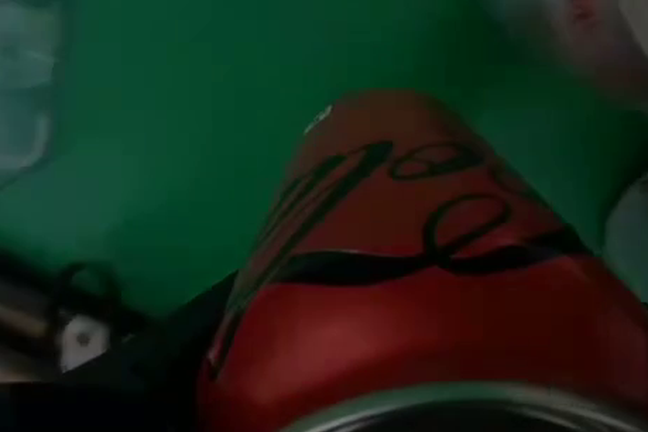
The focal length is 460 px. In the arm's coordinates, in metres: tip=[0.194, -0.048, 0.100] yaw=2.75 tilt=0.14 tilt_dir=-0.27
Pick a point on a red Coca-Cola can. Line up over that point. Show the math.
Red Coca-Cola can: at (417, 277)
Where the gripper would land: (406, 161)
Gap right in the image ≈ 0.005 m
Gap up in the image ≈ 0.028 m, ignoring height (the point only appears below the landing spot because of the viewpoint)
Image right, in the arm's axes = (cos(yaw), sin(yaw)) = (cos(2.75), sin(2.75)) = (-0.924, 0.382)
Image up, in the arm's axes = (-sin(yaw), cos(yaw)) = (-0.382, -0.924)
Move = gap right × image right + gap up × image up = 0.005 × (-0.924, 0.382) + 0.028 × (-0.382, -0.924) = (-0.015, -0.024) m
New position = tip + move = (0.194, -0.048) + (-0.015, -0.024) = (0.179, -0.072) m
Length of the move = √((-0.015)² + (-0.024)²) = 0.028 m
Lined up before moving (within 0.02 m)? 0.028 ≥ 0.02, so no
